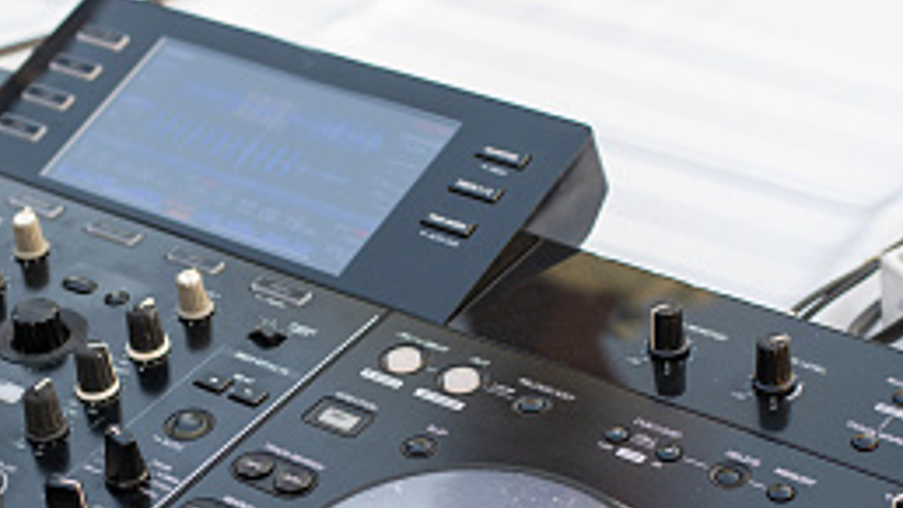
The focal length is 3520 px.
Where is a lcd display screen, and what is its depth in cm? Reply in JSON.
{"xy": [253, 155], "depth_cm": 137.6}
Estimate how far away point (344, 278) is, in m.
1.318
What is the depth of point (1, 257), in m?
1.362
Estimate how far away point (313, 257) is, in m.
1.330
